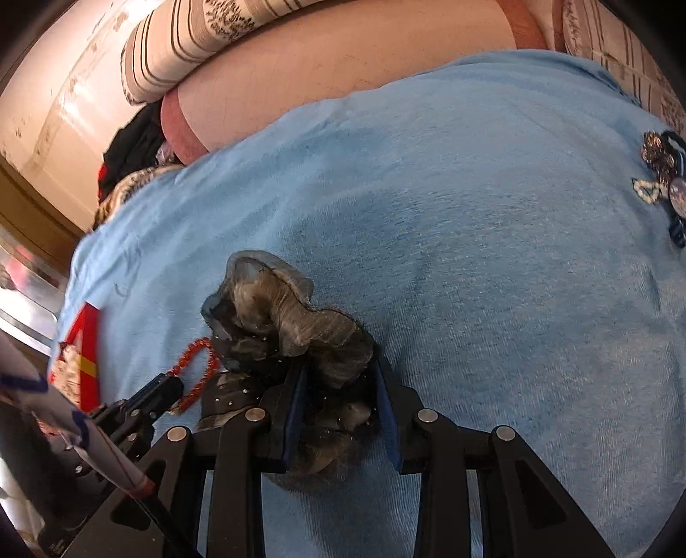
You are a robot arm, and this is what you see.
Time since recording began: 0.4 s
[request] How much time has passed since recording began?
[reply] It has been 0.4 seconds since recording began.
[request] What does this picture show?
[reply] A black two-fingered gripper is reaching for a bunched piece of sheer, dark and brownish fabric on a blue cloth-covered surface, with rolled fabric bundles behind it and a few small items around.
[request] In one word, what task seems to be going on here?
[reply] Grasping
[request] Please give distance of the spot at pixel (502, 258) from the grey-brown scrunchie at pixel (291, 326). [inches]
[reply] approx. 4.5 inches
